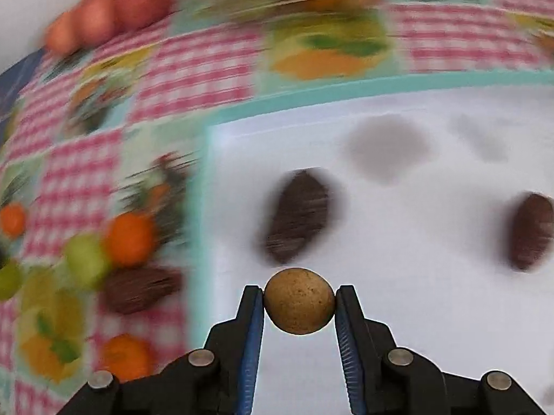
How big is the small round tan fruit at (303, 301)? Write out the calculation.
Actual size ≈ 2.3 cm
Edge pixels: (264, 301), (334, 301)
Apparent size = 334 - 264 = 70 px
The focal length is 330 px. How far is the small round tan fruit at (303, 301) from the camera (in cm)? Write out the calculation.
Depth = focal length * actual size / apparent size = 330 * 2.3 / 70 = 10.8 cm
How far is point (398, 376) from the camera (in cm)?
6.9
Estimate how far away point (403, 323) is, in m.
0.164
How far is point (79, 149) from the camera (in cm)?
27.1
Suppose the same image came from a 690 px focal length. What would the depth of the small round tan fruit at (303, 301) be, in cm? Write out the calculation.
Depth = focal length * actual size / apparent size = 690 * 2.3 / 70 = 22.7 cm
